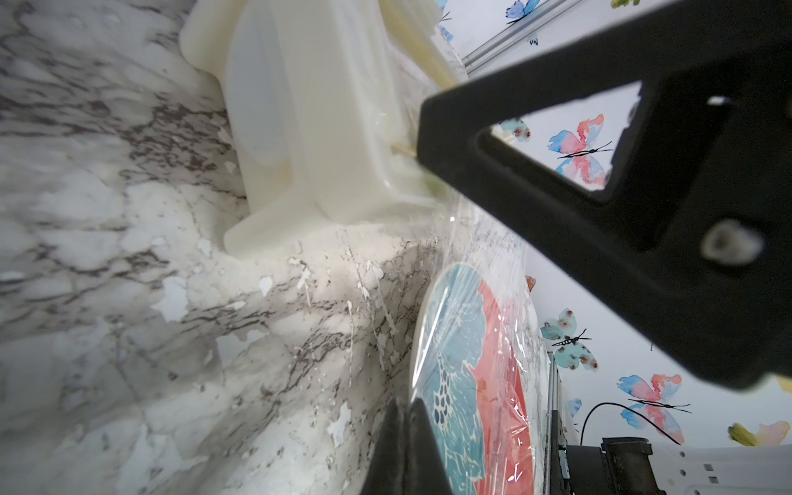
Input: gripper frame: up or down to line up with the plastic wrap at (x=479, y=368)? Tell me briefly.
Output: Go down.
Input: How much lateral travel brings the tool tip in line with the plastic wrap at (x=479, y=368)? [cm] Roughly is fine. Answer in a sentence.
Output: Seen from the wrist camera, the plastic wrap at (x=479, y=368) is offset from the fingertips by 7 cm right.
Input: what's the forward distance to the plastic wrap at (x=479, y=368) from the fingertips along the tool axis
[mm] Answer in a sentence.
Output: The axial distance from the jaws to the plastic wrap at (x=479, y=368) is 116 mm.
